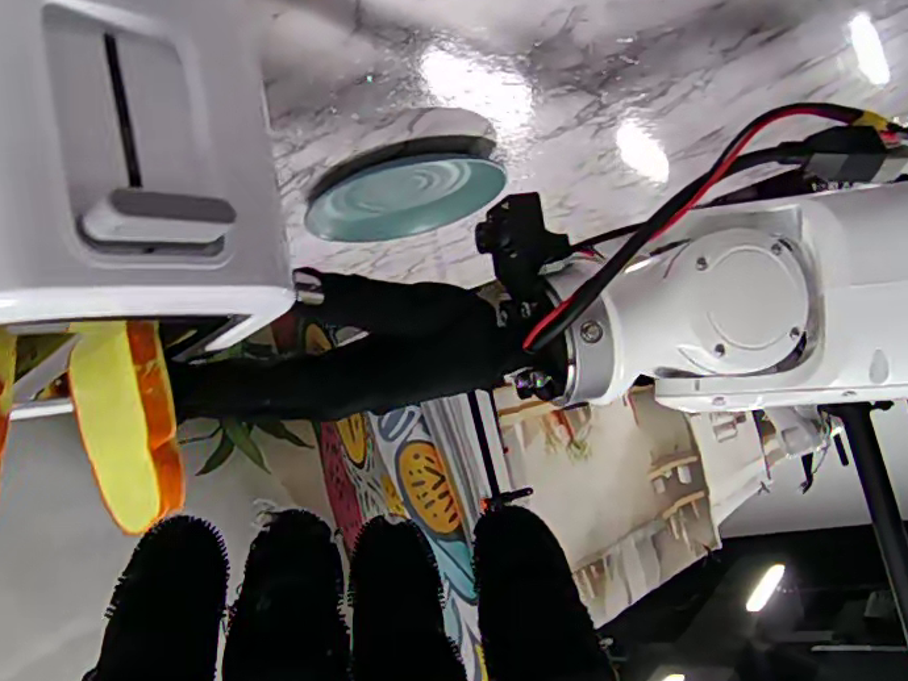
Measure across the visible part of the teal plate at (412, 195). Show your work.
Actual span ≈ 17.7 cm
Edges: (307, 226), (503, 168)
Span in pixels = √((503 − 307)² + (226 − 168)²) = 204 px
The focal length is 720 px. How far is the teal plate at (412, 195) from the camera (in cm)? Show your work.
Depth = focal length × actual span ÷ span in pixels = 720 × 17.7 ÷ 204 = 62.5 cm
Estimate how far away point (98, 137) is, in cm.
22.7
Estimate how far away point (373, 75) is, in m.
0.452
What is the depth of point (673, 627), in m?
5.017
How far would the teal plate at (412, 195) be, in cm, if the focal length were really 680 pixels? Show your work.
Depth = focal length × actual span ÷ span in pixels = 680 × 17.7 ÷ 204 = 59.0 cm
